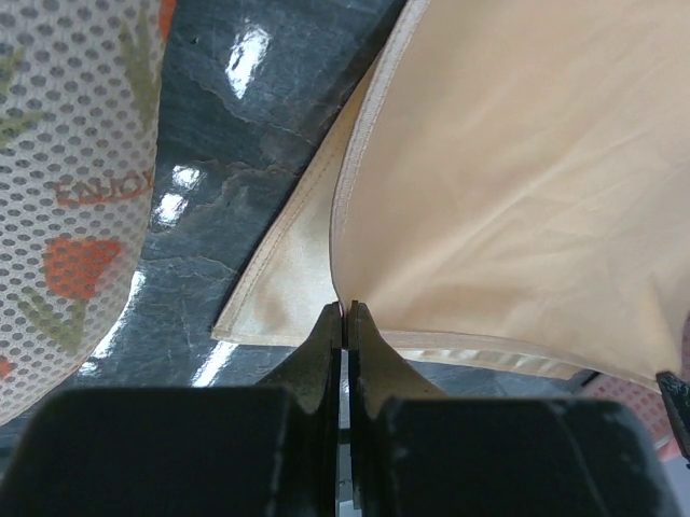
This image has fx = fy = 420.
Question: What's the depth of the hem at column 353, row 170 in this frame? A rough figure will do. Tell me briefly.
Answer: It's about 17 centimetres away.

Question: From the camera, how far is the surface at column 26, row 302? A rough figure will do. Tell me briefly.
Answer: I'd estimate 10 centimetres.

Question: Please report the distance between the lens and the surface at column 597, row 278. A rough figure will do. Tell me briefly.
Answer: Close to 35 centimetres.

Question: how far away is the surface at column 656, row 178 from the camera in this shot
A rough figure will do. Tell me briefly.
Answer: Depth: 28 centimetres.

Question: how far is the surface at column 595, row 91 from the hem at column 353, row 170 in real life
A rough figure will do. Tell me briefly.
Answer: The distance is about 13 centimetres.

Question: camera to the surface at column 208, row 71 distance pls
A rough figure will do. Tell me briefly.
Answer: Approximately 12 centimetres.

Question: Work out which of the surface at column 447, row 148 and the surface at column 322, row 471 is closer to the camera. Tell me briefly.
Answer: Pretty sure it's the surface at column 322, row 471.

